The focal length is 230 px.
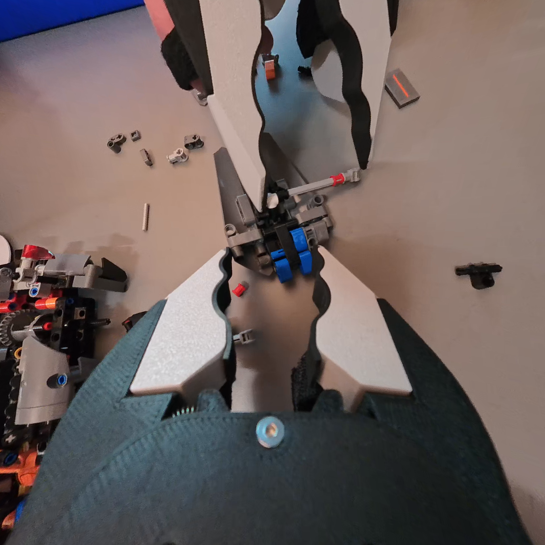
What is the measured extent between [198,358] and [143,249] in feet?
0.500

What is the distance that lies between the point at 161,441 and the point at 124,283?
0.165 metres

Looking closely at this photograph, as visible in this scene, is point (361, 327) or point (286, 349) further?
point (286, 349)

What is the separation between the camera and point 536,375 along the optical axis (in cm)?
13.1

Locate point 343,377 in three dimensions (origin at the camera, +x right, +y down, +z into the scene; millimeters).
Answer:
(20, 29, 64)

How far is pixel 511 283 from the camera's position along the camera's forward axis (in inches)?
5.61

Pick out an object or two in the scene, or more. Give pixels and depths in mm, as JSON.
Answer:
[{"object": "large part-built model", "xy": [44, 324], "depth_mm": 159}, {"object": "red bush", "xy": [239, 289], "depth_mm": 161}, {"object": "pale pin", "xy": [145, 217], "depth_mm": 190}, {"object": "grey axle", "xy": [312, 187], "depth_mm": 157}, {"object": "long dark grey panel", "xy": [228, 188], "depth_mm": 173}]

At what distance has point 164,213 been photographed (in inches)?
7.55

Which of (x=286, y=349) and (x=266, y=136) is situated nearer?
(x=286, y=349)

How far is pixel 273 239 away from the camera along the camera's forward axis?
6.10 inches

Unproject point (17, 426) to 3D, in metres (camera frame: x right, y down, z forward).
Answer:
(-0.155, 0.094, 0.139)

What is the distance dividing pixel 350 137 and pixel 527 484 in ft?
0.782

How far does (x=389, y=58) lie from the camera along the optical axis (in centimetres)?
18.8

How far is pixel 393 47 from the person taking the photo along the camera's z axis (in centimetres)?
18.9

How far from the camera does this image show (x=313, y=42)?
140mm

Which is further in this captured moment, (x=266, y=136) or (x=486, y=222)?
(x=266, y=136)

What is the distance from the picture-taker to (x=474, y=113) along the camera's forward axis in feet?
0.550

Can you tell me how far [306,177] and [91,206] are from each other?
190 mm
